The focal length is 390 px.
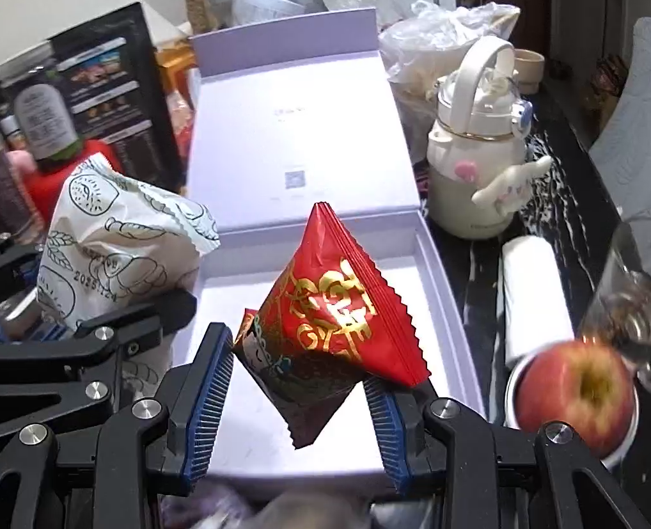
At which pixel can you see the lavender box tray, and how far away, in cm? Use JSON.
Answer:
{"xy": [295, 123], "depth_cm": 38.7}

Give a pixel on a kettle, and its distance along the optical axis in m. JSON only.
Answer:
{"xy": [480, 170], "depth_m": 0.316}

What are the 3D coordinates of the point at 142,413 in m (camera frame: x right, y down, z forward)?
(-0.038, 0.033, 0.074)

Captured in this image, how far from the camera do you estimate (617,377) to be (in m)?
0.177

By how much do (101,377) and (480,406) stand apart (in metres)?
0.197

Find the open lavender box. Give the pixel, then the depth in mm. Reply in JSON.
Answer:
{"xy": [304, 189], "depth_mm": 360}

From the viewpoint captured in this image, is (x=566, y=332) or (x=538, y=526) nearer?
(x=538, y=526)

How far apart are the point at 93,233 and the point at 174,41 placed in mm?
557

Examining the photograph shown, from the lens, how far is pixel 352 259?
100mm

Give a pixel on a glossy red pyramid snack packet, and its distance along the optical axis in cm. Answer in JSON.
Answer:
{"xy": [336, 323], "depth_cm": 9.2}

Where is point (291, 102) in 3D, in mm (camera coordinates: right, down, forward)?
(-36, -175, 399)

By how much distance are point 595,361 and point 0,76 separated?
0.491 metres

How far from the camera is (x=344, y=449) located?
230 mm

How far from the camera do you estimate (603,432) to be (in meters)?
0.162

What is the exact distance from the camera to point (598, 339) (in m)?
0.238

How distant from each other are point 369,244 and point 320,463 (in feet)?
0.678

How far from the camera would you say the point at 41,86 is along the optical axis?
0.805 feet

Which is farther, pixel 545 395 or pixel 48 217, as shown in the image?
pixel 48 217

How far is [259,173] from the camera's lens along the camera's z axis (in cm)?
37.0

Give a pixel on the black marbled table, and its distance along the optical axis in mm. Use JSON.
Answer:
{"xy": [566, 189], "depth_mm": 431}

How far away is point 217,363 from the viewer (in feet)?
0.317

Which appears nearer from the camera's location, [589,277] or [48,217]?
[48,217]
